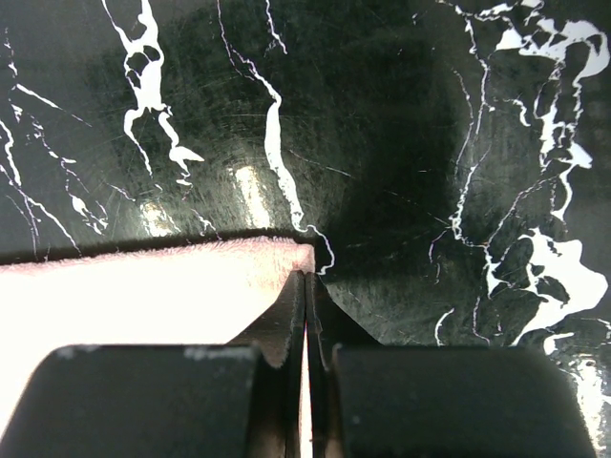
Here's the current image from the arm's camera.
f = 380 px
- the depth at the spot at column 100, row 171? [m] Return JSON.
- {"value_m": 0.152}
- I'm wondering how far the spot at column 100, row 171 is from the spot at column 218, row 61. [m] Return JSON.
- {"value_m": 0.068}
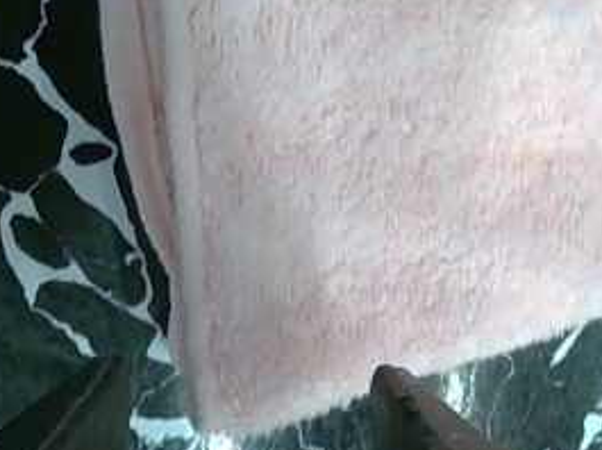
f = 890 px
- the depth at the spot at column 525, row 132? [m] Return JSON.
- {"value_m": 0.163}
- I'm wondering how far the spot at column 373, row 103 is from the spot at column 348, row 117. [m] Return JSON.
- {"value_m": 0.005}
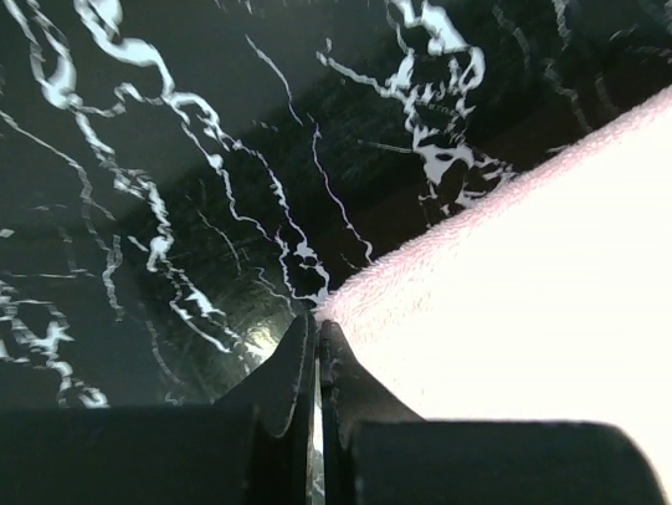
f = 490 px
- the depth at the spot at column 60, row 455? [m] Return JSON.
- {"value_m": 0.031}
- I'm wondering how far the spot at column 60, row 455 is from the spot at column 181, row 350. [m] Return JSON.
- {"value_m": 0.258}
